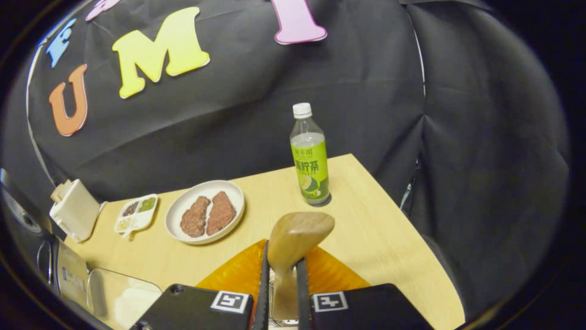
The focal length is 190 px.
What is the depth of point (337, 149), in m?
0.689
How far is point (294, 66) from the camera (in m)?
0.536
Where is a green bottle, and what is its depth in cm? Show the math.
Position in the image: (306, 137)
Edges: (293, 156), (325, 151)
Size in pixels = √((325 − 293)² + (156 − 151)²) = 32 px
Actual size ≈ 5.8 cm
Distance from the camera = focal length × actual size / size in pixels = 190 × 5.8 / 32 = 34.4 cm
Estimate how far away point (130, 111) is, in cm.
51.0
